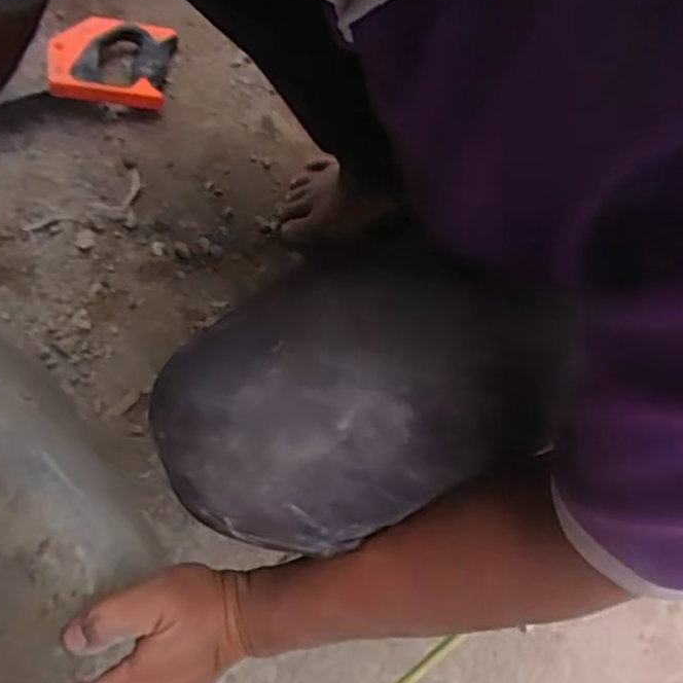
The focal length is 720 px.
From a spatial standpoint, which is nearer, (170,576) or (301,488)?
(301,488)

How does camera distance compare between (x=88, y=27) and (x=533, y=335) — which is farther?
(x=88, y=27)

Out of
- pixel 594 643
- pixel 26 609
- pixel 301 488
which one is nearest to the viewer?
pixel 301 488

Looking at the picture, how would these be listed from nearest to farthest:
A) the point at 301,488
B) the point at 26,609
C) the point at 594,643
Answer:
the point at 301,488 → the point at 26,609 → the point at 594,643

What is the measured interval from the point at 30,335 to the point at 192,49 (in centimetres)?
38.2

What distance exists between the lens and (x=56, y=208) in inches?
28.59

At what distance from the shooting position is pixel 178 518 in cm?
66.7

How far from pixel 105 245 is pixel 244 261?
0.468 feet

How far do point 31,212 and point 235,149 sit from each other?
22.7 cm

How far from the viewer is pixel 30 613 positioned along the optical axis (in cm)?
40.7

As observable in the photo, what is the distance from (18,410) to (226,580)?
17.8cm

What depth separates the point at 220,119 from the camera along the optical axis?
0.806 meters

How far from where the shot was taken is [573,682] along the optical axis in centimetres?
70.9

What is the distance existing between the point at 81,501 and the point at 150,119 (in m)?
0.486

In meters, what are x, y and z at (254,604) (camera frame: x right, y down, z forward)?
(-0.052, 0.157, 0.430)

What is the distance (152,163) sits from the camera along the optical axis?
30.50 inches

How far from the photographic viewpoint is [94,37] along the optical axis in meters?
0.748

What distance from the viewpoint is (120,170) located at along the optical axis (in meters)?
0.763

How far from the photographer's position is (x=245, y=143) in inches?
31.90

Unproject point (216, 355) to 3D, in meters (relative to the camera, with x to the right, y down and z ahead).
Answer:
(-0.064, 0.007, 0.370)

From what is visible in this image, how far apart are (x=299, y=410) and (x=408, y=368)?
60 millimetres

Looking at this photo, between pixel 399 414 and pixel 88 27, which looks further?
pixel 88 27

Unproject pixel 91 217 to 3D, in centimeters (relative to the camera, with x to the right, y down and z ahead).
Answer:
(-25.7, -12.7, 73.7)
